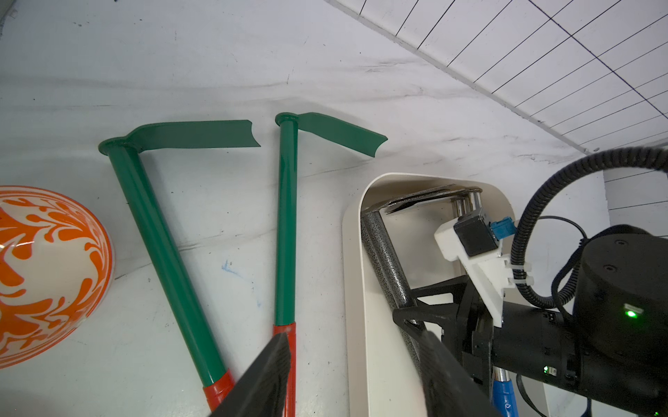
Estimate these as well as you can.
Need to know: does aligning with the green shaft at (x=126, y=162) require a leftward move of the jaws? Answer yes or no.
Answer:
Yes
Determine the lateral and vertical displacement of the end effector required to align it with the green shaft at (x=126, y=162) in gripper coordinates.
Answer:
Left by 8.0 in and up by 1.0 in
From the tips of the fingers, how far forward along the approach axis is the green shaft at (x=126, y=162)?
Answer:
Approximately 5.9 in
